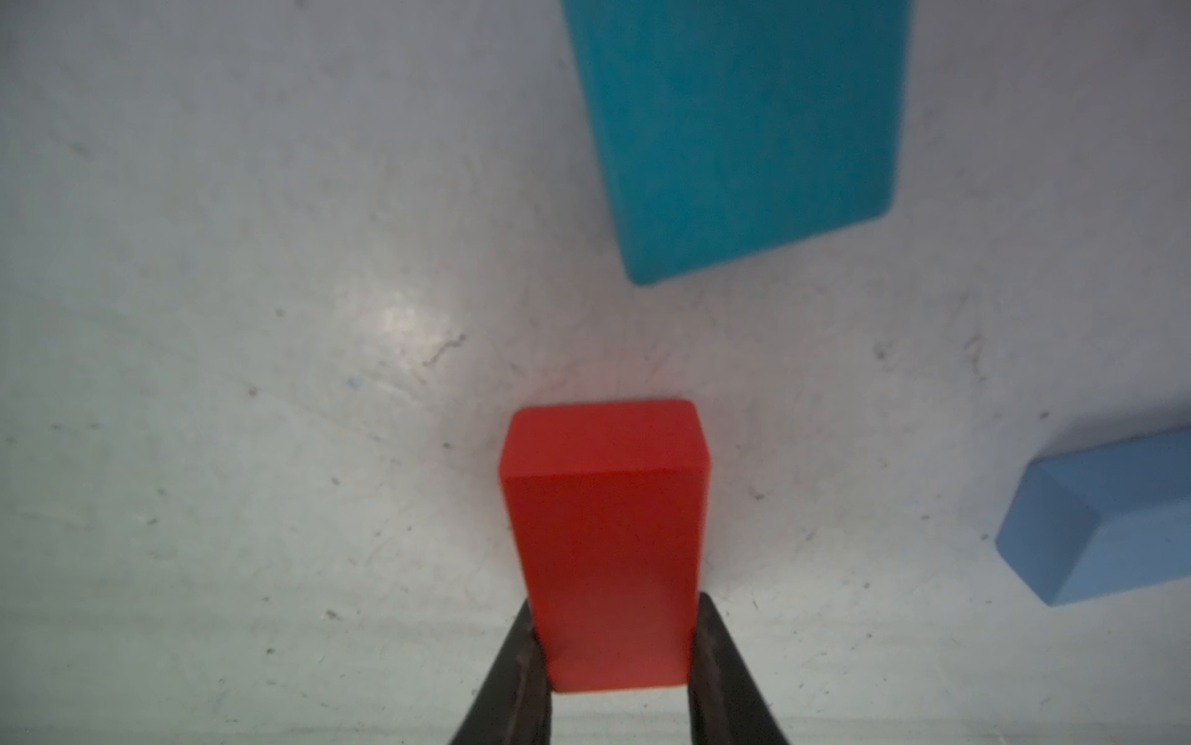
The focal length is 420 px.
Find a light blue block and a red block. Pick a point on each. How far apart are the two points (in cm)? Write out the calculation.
Light blue block: pixel (1093, 536), depth: about 7.9 cm
Red block: pixel (605, 469), depth: about 5.7 cm
Gap in the image plane: about 9.4 cm
Depth gap = 7.9 - 5.7 = 2.2 cm
Straight-line distance = sqrt(gap in the image plane^2 + depth gap^2) = sqrt(9.4^2 + 2.2^2) = 9.7 cm
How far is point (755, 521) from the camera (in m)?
0.088
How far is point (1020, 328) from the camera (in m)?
0.069
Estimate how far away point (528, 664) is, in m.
0.076
